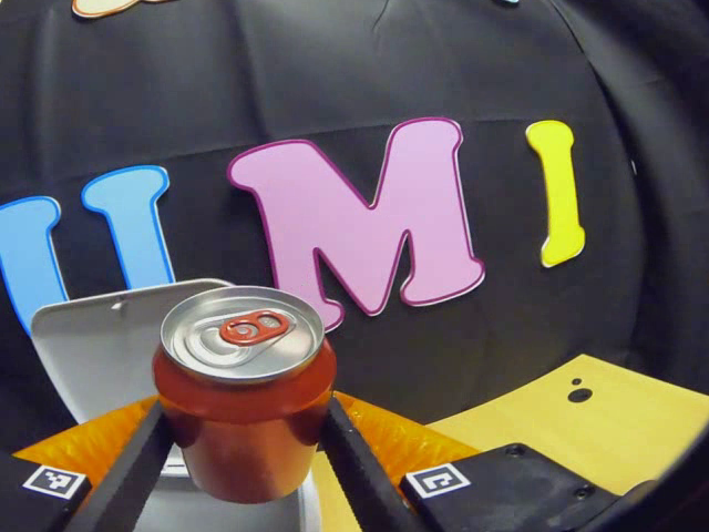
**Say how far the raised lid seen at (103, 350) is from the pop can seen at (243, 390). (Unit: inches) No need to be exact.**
7

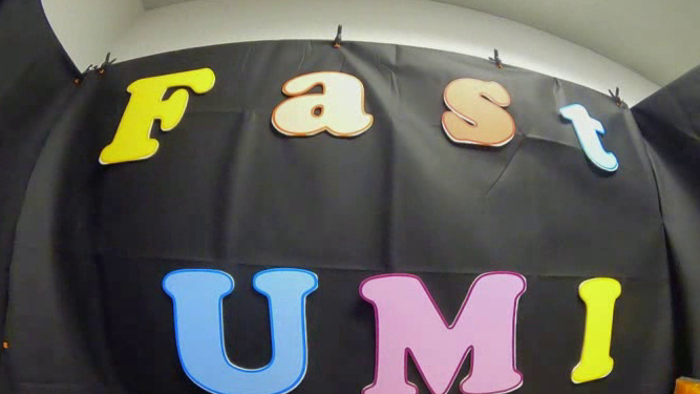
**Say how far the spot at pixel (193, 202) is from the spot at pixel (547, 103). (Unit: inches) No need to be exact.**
37

